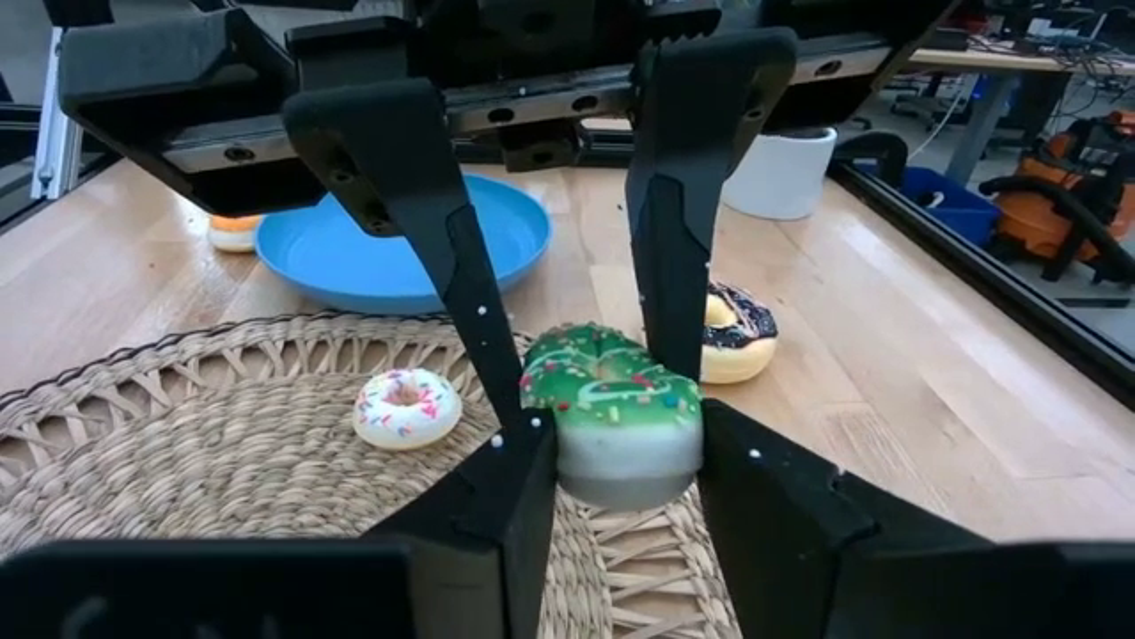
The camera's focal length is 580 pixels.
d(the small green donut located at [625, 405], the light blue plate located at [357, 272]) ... 33.2 centimeters
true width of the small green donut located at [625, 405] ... 2.5 centimeters
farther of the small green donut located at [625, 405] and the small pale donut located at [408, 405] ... the small pale donut
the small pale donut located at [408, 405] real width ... 4.6 centimeters
